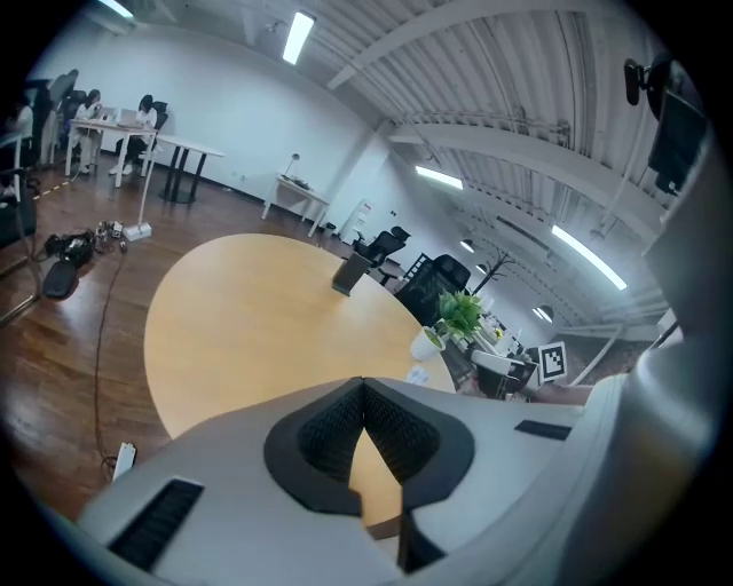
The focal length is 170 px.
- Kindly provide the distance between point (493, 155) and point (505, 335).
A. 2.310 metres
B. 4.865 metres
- A. 2.310 metres
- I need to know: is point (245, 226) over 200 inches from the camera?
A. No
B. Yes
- A. No
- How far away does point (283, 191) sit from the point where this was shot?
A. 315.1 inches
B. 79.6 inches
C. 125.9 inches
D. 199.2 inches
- C. 125.9 inches
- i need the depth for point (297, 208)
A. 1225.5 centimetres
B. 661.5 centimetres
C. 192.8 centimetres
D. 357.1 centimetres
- D. 357.1 centimetres
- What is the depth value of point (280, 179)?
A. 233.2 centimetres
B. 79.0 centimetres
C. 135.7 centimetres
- A. 233.2 centimetres
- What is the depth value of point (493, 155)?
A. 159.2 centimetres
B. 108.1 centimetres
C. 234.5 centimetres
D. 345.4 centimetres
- A. 159.2 centimetres
